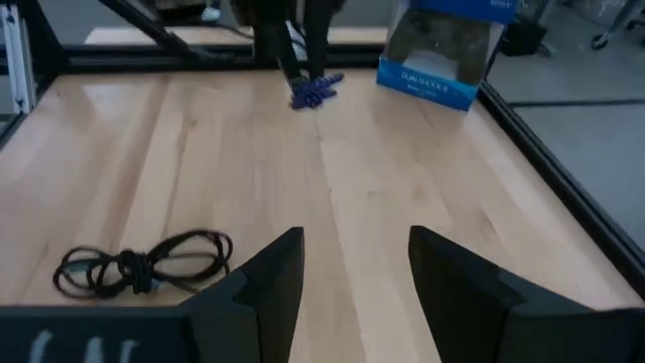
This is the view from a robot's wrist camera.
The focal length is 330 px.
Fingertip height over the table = 21.1 centimeters.
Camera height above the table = 30.4 centimeters.
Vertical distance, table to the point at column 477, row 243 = 0.0 centimeters.
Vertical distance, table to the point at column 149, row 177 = 0.0 centimeters.
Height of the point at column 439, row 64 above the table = 6.2 centimeters.
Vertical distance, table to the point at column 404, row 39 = 8.4 centimeters.
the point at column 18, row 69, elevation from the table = 3.9 centimeters.
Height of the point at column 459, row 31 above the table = 11.7 centimeters.
